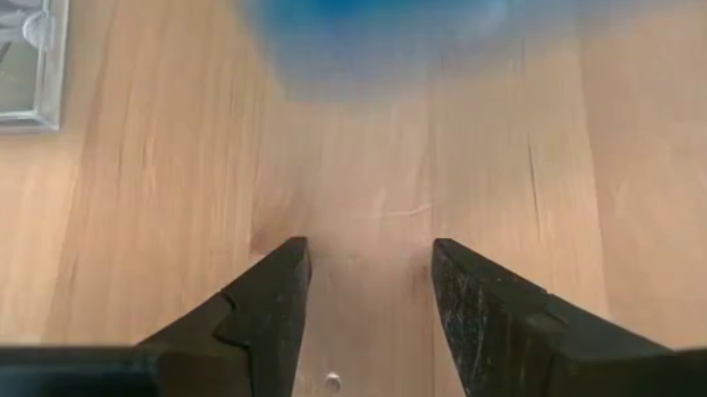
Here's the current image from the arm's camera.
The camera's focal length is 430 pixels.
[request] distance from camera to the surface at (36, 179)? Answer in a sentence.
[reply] The camera's distance to the surface at (36, 179) comes out to 127 millimetres.
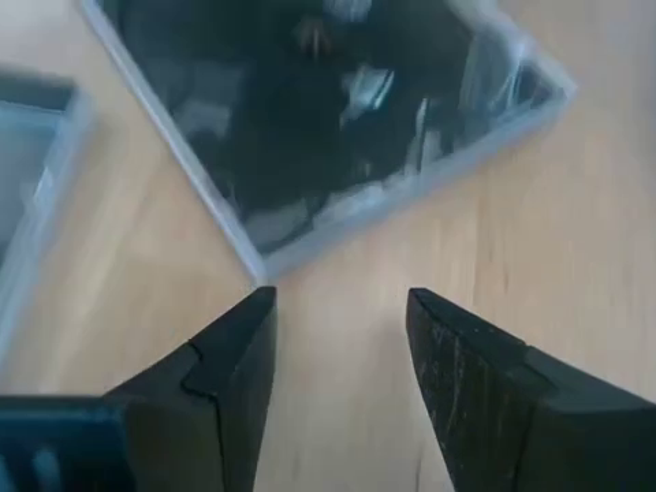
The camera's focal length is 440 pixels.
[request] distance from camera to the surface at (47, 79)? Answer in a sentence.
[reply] The camera's distance to the surface at (47, 79) comes out to 122 millimetres.
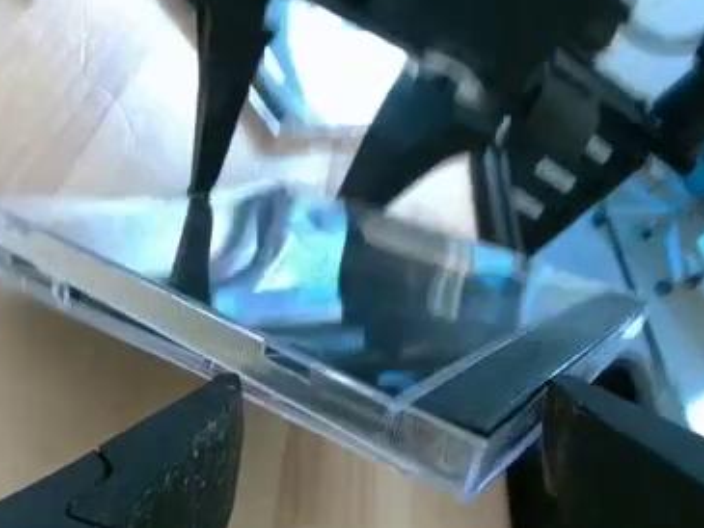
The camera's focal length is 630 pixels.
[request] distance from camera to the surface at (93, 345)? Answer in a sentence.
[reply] The camera's distance to the surface at (93, 345) comes out to 173 millimetres.
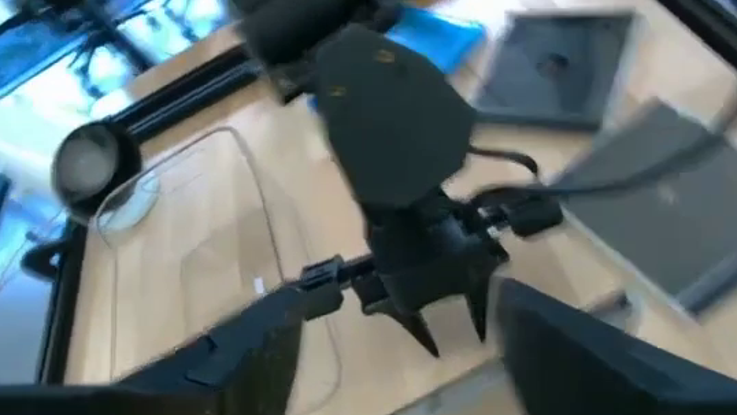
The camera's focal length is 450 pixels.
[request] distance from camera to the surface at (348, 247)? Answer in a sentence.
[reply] The camera's distance to the surface at (348, 247) comes out to 418 millimetres.
